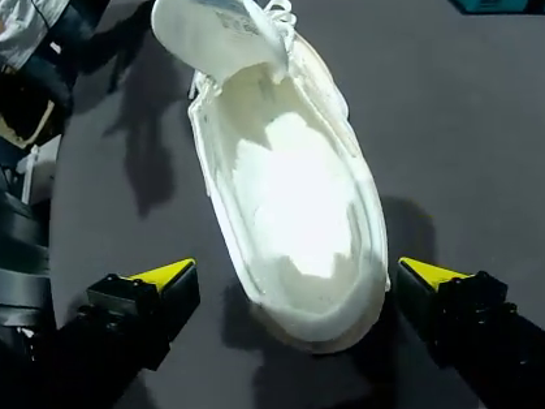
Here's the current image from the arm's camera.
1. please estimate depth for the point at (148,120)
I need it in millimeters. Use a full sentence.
The camera is separated from the point at (148,120) by 286 millimeters.
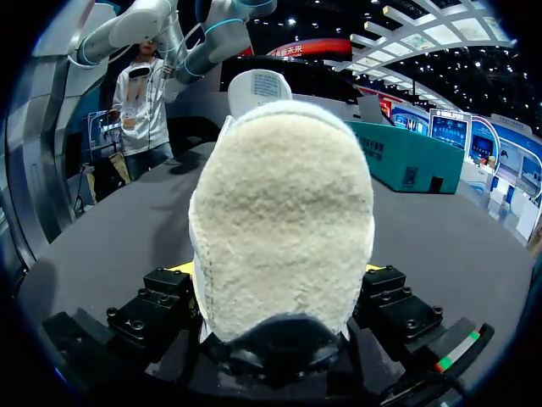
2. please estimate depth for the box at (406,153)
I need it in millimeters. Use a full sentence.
The camera is separated from the box at (406,153) by 298 millimeters.
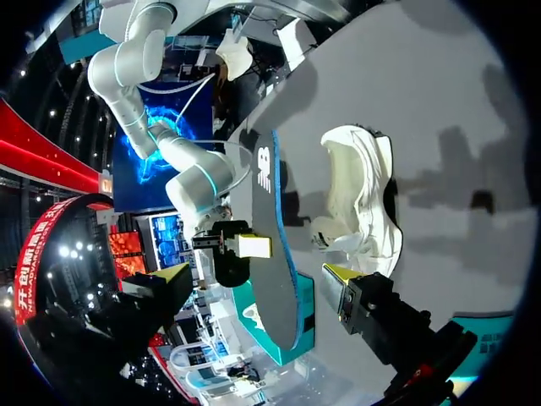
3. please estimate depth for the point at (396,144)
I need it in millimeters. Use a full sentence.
The camera is separated from the point at (396,144) by 234 millimeters.
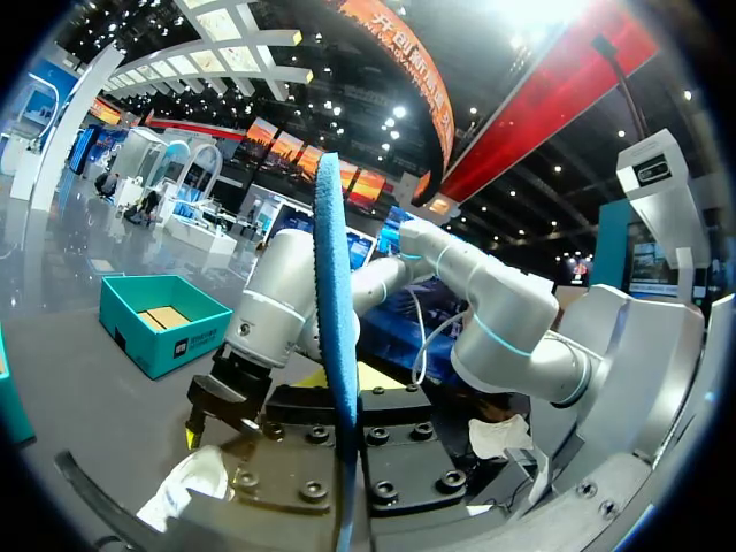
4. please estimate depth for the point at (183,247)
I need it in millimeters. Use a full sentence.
The camera is separated from the point at (183,247) by 4080 millimeters.
